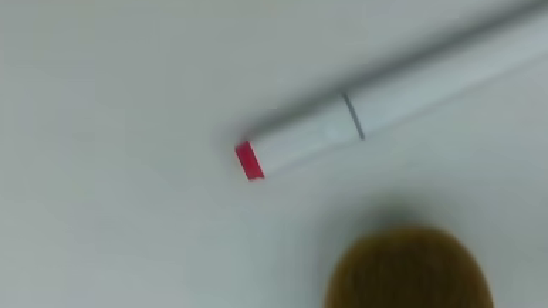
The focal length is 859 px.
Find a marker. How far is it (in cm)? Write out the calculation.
Position in the image: (467, 59)
Edges: (467, 42), (485, 83)
Size in pixels = √((485 − 467)² + (83 − 42)²) = 45 px
True size ≈ 1.3 cm
Depth = focal length × true size / size in pixels = 859 × 1.3 / 45 = 24.8 cm
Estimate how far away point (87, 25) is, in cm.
24.9
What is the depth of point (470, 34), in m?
0.26
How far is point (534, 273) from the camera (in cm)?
28.9
